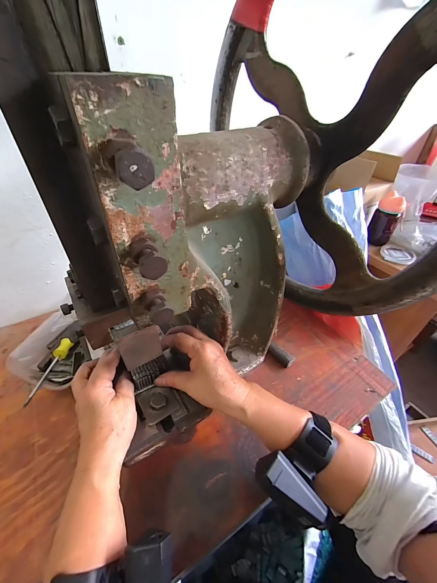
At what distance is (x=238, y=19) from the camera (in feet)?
1.025

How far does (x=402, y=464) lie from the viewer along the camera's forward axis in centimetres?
25.9

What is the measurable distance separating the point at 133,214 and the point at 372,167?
0.728 meters

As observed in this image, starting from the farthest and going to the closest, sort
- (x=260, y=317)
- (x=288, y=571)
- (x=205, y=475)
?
(x=288, y=571) > (x=260, y=317) > (x=205, y=475)

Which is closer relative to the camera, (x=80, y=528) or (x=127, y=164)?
(x=127, y=164)

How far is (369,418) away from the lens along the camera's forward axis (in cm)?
54.2

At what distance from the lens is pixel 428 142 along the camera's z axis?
98.0 centimetres

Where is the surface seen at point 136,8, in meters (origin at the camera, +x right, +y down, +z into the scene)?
(-0.119, -0.413, 0.365)

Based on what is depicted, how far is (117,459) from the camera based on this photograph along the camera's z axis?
24.2 centimetres

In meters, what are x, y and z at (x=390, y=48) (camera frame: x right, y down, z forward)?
(0.144, -0.204, 0.211)

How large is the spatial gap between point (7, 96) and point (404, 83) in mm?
288

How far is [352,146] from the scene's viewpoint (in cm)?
26.3

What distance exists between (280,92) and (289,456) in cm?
42.2

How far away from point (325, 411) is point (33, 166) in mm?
463

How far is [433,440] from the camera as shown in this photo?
87.9 centimetres

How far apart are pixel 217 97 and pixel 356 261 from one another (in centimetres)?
33.4

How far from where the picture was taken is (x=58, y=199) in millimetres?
176

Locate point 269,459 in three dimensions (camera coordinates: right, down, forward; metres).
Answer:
(0.052, 0.170, 0.254)

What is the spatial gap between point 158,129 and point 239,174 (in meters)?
0.116

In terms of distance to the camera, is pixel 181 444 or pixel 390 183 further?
pixel 390 183

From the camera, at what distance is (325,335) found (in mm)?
513

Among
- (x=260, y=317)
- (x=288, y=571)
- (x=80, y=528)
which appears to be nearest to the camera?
(x=80, y=528)

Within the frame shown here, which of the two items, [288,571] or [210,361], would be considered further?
[288,571]
